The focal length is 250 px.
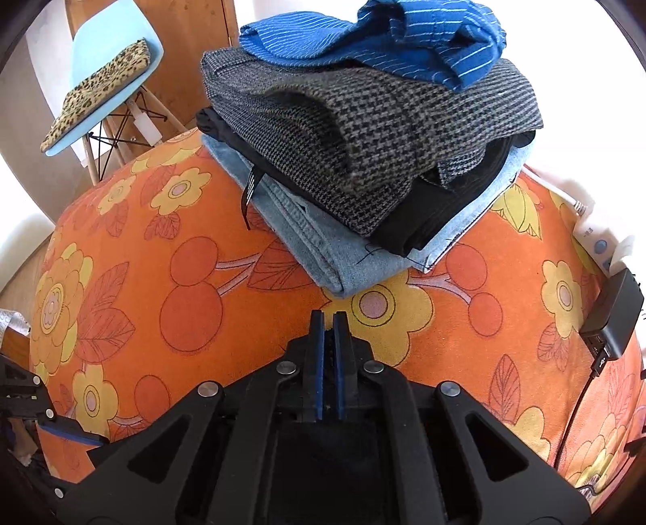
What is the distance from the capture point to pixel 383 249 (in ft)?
0.366

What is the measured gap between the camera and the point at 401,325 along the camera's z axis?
132mm

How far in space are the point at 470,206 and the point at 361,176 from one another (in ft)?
0.343

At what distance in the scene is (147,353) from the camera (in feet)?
0.411

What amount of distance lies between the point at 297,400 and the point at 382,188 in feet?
0.266

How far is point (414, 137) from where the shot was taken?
6.2cm

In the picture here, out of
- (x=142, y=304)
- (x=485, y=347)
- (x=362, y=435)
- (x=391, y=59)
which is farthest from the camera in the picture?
(x=142, y=304)

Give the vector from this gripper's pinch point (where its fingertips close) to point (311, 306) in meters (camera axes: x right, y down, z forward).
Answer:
(-0.008, -0.007, 0.012)

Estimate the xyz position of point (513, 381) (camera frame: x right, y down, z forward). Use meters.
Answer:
(0.117, 0.078, 0.105)

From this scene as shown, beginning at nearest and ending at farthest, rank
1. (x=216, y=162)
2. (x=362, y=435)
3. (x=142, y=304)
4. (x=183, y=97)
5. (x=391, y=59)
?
(x=391, y=59) < (x=362, y=435) < (x=142, y=304) < (x=216, y=162) < (x=183, y=97)

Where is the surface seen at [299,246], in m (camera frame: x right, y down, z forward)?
(-0.014, -0.005, 0.139)

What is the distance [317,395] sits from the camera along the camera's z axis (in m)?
0.066

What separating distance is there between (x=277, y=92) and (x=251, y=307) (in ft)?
0.380

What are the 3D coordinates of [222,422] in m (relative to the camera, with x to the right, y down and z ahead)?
(-0.031, 0.051, 0.059)

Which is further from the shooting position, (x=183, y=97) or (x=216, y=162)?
(x=183, y=97)

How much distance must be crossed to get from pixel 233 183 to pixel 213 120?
2.36 inches

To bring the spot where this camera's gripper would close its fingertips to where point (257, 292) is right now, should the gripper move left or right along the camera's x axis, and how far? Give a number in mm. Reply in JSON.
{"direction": "left", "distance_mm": 42}

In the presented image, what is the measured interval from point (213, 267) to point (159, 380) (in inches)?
3.42

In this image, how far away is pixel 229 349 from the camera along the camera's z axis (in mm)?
129

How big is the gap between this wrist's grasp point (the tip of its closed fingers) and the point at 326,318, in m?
0.008

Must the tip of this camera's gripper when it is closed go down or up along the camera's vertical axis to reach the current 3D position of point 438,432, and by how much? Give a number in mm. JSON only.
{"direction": "down", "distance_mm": 17}

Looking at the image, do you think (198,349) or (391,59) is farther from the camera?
(198,349)

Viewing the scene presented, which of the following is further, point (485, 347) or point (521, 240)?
point (521, 240)

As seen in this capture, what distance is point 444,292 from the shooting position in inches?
5.54

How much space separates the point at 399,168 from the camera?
6.6 cm

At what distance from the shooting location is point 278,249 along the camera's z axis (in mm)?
163

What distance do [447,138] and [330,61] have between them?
77 mm
